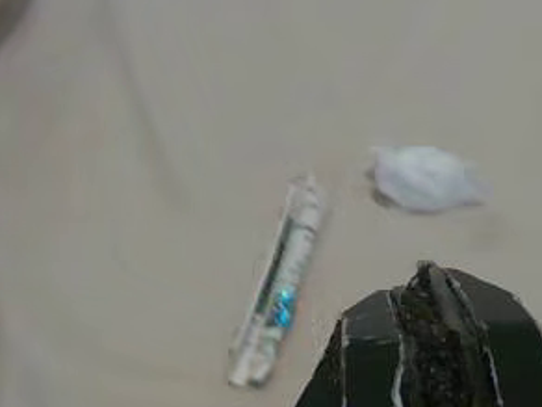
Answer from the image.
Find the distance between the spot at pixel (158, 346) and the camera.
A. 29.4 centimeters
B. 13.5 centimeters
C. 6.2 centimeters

A

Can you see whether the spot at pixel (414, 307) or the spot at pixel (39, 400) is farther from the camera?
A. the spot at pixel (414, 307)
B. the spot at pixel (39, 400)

B

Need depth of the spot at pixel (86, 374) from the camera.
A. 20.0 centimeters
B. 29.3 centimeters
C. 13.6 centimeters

B

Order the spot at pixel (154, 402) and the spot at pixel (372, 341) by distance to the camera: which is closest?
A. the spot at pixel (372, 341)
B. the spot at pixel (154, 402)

A

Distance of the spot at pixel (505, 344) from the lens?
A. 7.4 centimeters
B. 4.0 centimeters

A

